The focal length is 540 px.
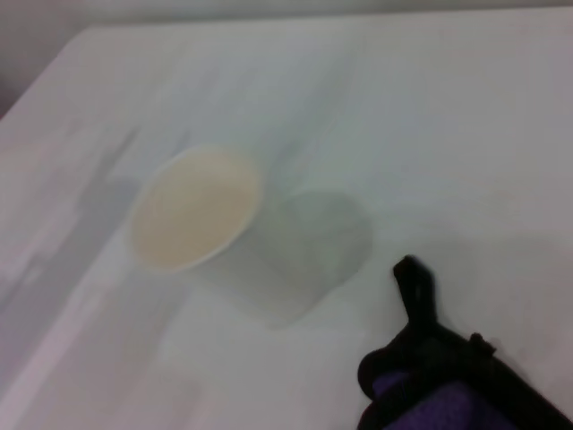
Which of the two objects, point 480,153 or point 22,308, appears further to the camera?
point 22,308

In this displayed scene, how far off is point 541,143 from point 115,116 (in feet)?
1.26

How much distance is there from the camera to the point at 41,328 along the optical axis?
399 millimetres

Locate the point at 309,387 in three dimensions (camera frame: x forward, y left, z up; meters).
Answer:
(0.275, -0.008, -0.086)

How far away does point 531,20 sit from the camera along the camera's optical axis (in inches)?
13.83

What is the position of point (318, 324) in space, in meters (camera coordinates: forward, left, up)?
(0.290, -0.014, -0.058)

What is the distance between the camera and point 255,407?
0.928 feet

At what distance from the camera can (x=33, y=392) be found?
364mm

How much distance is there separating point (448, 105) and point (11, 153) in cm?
44.9

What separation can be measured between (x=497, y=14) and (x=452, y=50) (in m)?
0.04

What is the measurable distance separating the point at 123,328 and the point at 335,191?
0.17 meters

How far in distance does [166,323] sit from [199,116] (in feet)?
0.64

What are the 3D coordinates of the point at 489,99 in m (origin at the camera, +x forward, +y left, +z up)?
(0.323, -0.116, 0.069)

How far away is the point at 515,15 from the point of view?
0.36 m

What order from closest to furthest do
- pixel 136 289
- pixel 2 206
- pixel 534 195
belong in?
pixel 534 195, pixel 136 289, pixel 2 206

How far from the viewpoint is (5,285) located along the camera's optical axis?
0.45 meters

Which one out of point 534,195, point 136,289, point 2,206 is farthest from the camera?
point 2,206

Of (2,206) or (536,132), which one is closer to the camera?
(536,132)

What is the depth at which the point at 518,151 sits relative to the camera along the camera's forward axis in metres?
0.29

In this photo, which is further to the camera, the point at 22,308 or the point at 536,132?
the point at 22,308

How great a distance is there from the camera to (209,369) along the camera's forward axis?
12.19 inches

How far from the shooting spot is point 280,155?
0.39m

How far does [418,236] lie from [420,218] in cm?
1.2
